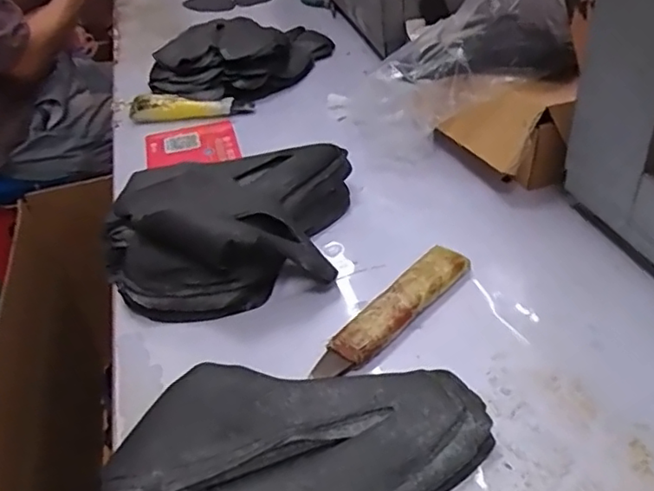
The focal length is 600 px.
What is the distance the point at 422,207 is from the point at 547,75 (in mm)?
195

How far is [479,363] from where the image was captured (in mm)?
487

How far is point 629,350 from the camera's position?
1.607 ft

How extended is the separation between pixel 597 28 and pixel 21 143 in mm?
1205

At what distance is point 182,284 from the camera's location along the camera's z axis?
52.7 cm

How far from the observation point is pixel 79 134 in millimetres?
1366

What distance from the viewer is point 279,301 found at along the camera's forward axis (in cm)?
55.4

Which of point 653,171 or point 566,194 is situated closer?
point 653,171

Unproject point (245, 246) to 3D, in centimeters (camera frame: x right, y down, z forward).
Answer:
(-7.4, 0.1, 54.0)

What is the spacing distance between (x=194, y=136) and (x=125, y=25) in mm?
512

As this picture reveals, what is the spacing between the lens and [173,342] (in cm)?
52.1

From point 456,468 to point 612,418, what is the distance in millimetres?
126

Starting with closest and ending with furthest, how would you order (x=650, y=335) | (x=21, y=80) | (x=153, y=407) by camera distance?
(x=153, y=407) → (x=650, y=335) → (x=21, y=80)

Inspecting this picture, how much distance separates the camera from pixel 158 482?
0.386 metres

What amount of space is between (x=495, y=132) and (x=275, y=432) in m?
0.400

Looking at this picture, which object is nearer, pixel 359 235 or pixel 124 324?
pixel 124 324

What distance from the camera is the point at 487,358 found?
0.490m

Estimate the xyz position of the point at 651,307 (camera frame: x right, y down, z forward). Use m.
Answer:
(0.277, 0.053, 0.531)

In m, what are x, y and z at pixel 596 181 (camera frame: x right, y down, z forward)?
(0.250, -0.060, 0.572)

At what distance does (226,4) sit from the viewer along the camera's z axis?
1.292m

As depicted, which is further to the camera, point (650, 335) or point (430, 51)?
point (430, 51)

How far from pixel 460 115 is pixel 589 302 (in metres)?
0.264

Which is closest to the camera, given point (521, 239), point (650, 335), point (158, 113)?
point (650, 335)
